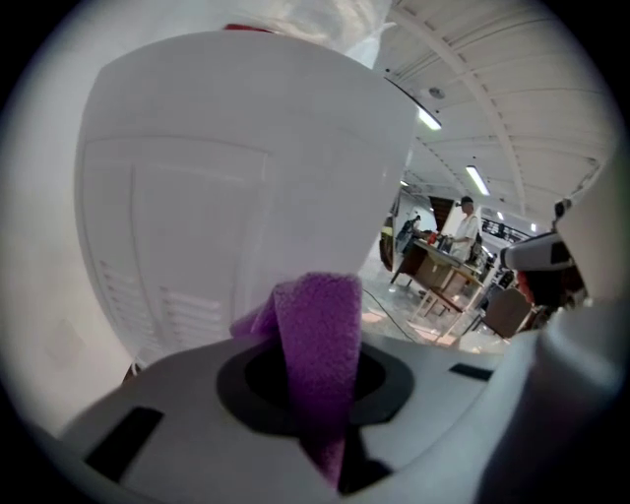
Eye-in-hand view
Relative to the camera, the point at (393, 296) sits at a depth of 163.5 centimetres.
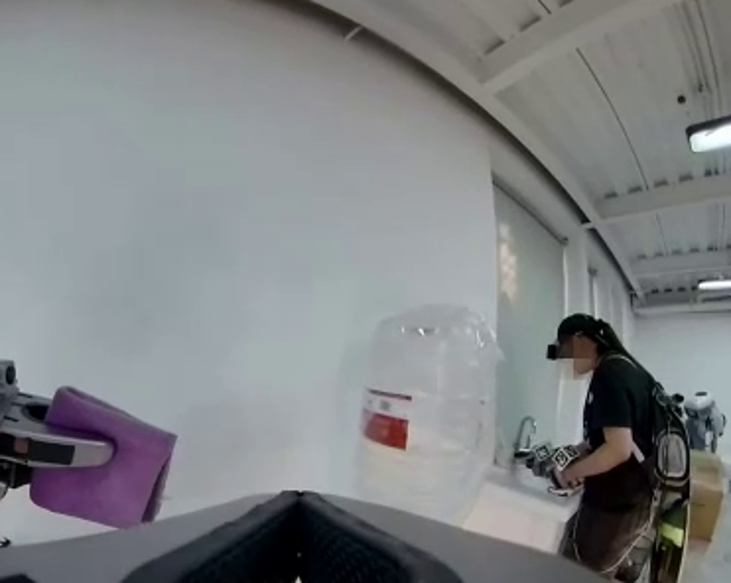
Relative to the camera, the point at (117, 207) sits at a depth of 62.7 centimetres.
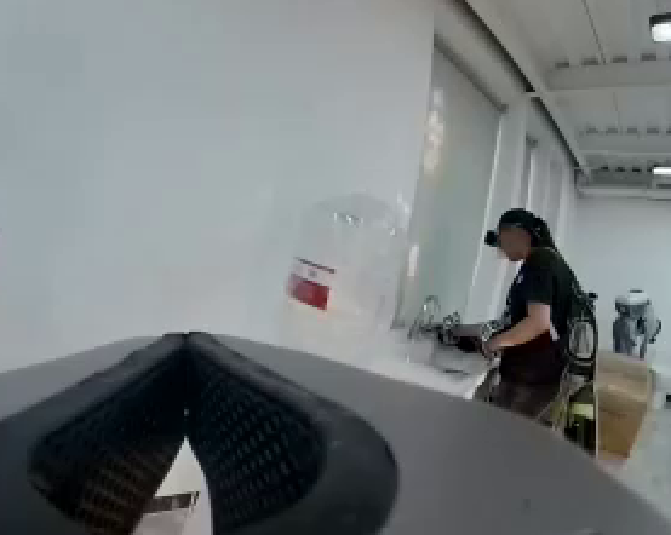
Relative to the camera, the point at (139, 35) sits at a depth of 75.7 centimetres.
